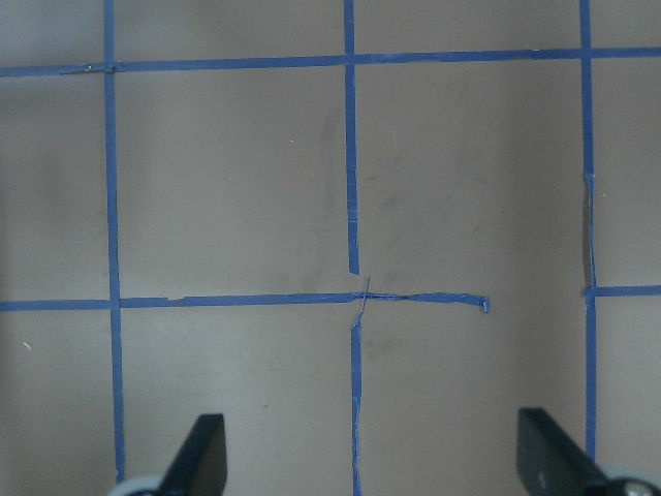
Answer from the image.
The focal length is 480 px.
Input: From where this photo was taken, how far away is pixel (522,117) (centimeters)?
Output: Roughly 48 cm
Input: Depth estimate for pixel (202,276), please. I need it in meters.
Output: Roughly 0.49 m
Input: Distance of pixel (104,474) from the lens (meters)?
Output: Roughly 0.49 m
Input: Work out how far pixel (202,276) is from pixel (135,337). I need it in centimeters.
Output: Roughly 9 cm
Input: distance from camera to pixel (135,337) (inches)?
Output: Roughly 19 in
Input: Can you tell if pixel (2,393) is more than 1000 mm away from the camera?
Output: Nope
